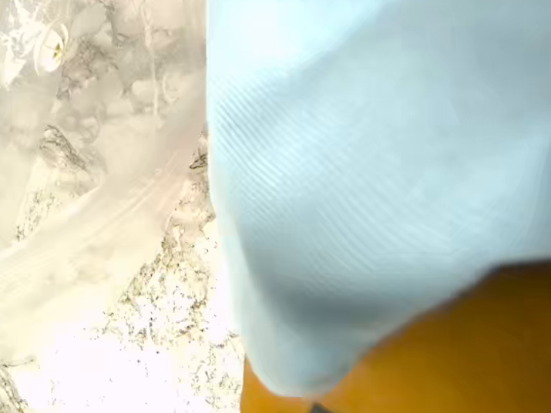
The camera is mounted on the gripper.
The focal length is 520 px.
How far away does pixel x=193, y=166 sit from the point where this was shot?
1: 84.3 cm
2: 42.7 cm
2
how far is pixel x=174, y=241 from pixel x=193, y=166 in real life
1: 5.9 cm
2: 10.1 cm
1
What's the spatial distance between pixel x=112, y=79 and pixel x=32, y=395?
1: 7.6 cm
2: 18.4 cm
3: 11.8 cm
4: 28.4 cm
4
